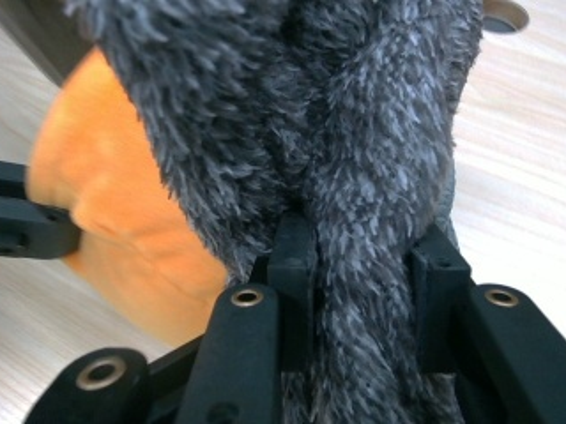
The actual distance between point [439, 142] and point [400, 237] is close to 0.022 meters.
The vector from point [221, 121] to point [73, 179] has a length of 0.079 meters.
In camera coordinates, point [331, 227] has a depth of 0.080 meters.
